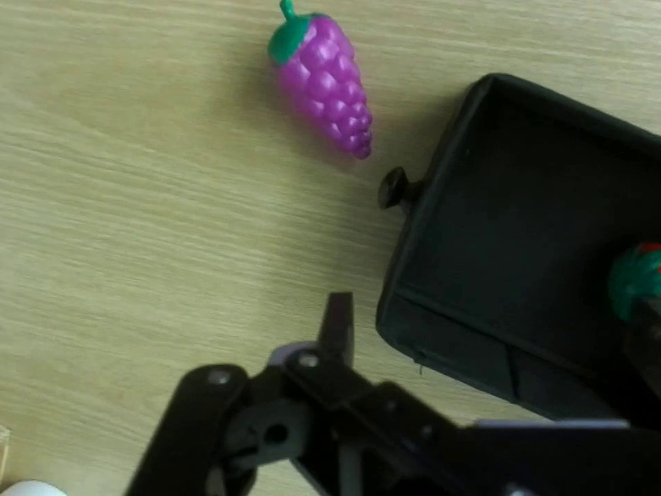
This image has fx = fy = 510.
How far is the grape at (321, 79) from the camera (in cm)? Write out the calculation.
Actual size ≈ 3.9 cm
Opposite edges: (285, 93), (357, 66)
Size in pixels = √((357 - 285)² + (93 - 66)²) = 77 px
Depth = focal length · actual size / size in pixels = 510 · 3.9 / 77 = 25.8 cm
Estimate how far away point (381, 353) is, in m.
0.333
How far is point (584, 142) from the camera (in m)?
0.276
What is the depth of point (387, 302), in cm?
24.9
